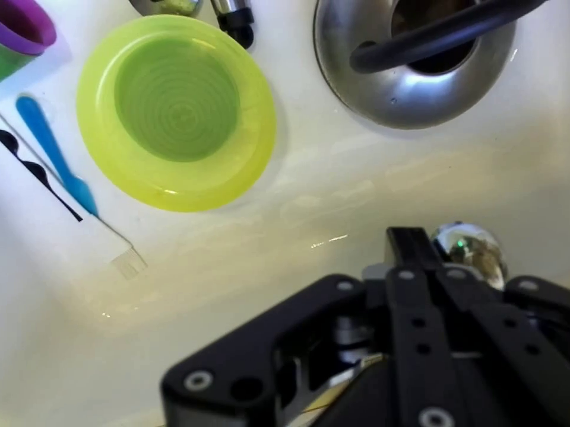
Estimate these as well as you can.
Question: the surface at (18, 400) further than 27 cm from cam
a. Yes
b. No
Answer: a. Yes

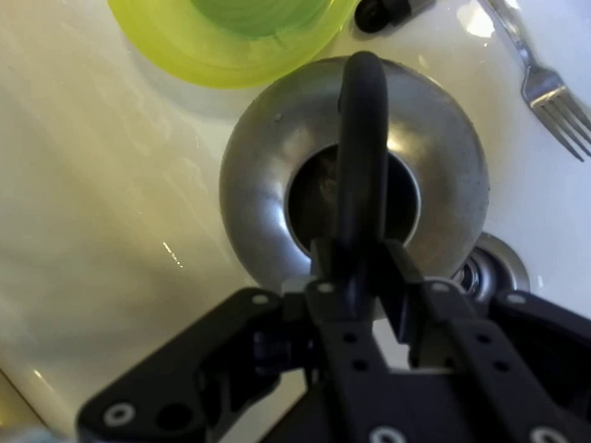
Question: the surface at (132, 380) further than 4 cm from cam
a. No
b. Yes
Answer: b. Yes

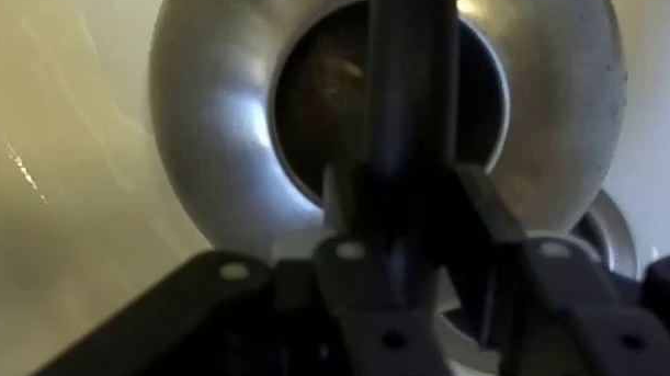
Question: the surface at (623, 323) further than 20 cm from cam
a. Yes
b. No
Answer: b. No

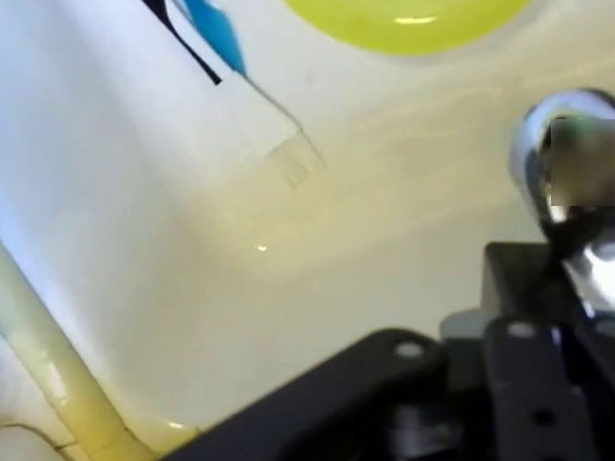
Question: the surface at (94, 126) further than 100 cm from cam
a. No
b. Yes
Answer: a. No

